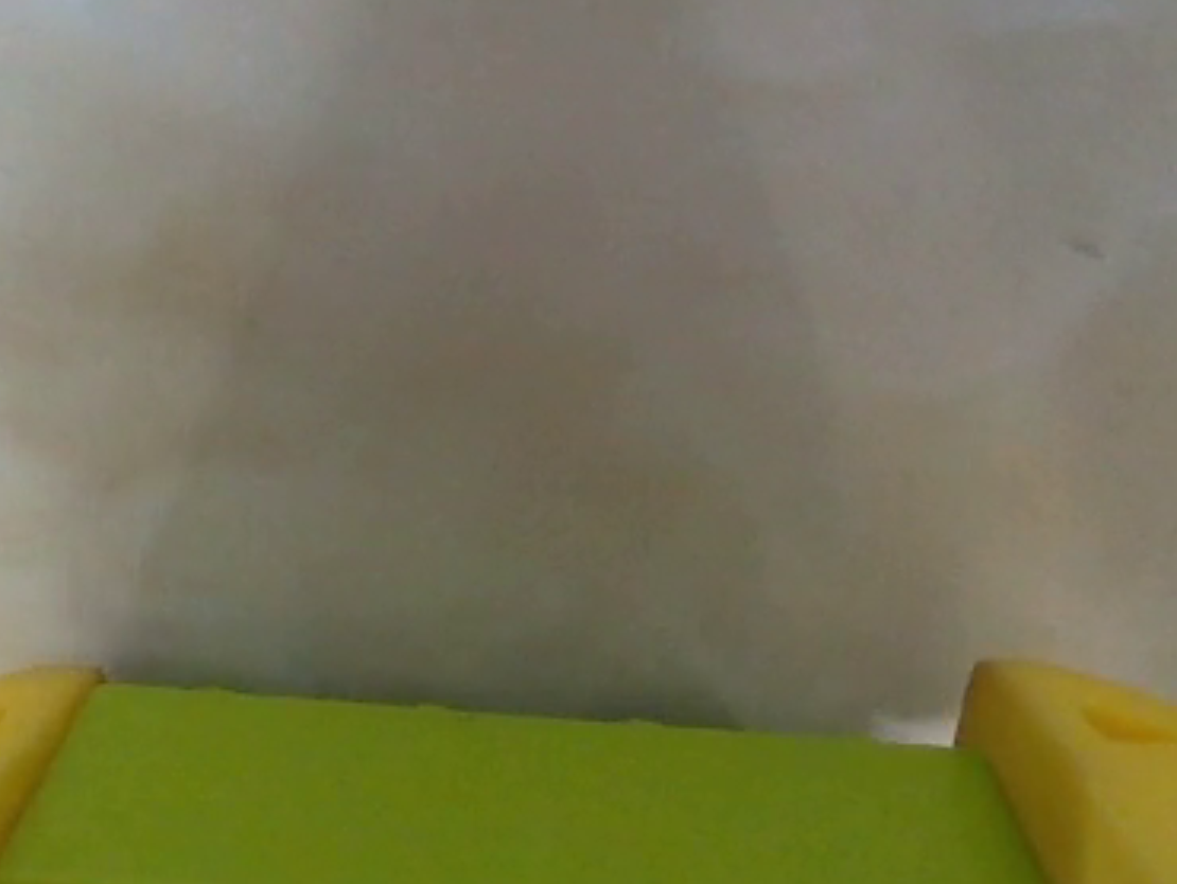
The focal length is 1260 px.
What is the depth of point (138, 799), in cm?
7.5
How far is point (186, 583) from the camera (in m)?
0.092
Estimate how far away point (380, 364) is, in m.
0.087
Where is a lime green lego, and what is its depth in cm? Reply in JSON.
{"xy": [240, 863], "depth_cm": 7.1}
